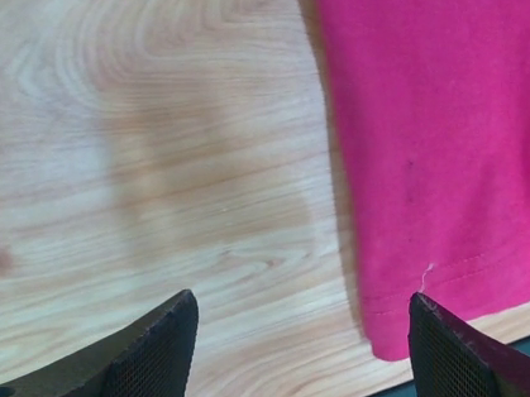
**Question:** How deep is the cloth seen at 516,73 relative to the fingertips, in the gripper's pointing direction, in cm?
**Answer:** 8.8cm from the fingertips.

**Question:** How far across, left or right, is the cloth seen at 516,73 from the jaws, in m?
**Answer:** Looks like 0.081m right.

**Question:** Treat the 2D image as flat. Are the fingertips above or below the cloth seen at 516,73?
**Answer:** In the 2D image, the fingertips are below the cloth seen at 516,73.

